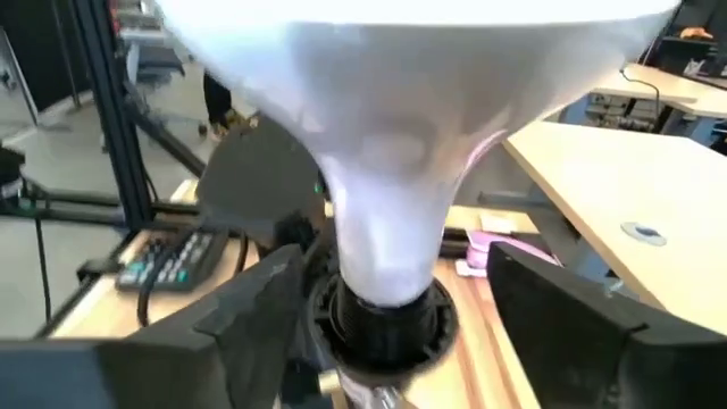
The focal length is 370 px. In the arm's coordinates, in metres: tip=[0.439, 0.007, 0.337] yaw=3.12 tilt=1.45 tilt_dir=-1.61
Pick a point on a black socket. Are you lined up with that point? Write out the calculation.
Black socket: pixel (381, 322)
Spot straight below the gripper: (396, 266)
Error right in the image ≈ 0.000 m
Error up in the image ≈ 0.008 m, ignoring height (the point only appears below the landing spot because of the viewpoint)
Image right, in the arm's axes = (cos(yaw), sin(yaw)) = (cos(3.12), sin(3.12)) = (-1.000, 0.022)
Image up, in the arm's axes = (-sin(yaw), cos(yaw)) = (-0.022, -1.000)
Move = error right × image right + error up × image up = 0.000 × (-1.000, 0.022) + 0.008 × (-0.022, -1.000) = (0.000, -0.008) m
New position = tip + move = (0.439, 0.007) + (0.000, -0.008) = (0.439, -0.001) m
Length of the move = √(0.000² + (-0.008)²) = 0.008 m
Lined up (within 0.02 m)? 0.008 < 0.02, so yes
